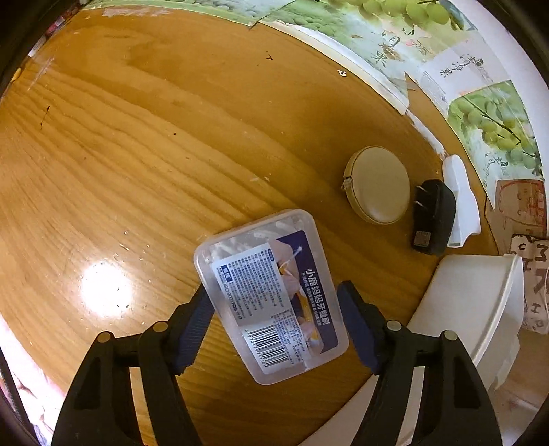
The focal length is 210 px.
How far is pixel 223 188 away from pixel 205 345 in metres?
0.104

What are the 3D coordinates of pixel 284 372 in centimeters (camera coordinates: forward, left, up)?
(10.1, -0.5, -8.1)

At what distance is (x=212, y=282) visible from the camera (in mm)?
95

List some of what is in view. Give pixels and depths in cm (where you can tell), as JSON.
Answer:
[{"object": "wooden table", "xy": [137, 154], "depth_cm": 10.7}, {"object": "clear lidded plastic box", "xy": [270, 295]}]

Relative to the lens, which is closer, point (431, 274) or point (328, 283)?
point (328, 283)

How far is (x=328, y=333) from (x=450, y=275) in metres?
0.124

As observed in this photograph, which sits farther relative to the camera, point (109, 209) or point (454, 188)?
point (454, 188)

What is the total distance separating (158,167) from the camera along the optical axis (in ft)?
0.362

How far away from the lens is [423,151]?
0.147 metres

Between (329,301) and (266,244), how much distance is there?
0.148 ft

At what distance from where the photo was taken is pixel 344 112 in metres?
0.131

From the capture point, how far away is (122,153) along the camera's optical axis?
0.104 meters

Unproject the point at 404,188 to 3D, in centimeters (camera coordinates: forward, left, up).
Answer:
(12.4, -8.9, 2.8)

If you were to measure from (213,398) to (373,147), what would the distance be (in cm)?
22.2

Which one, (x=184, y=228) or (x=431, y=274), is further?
(x=431, y=274)

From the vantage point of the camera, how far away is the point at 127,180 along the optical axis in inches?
4.20

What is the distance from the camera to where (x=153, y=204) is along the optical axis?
111 mm

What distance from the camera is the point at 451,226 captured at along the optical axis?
129 mm
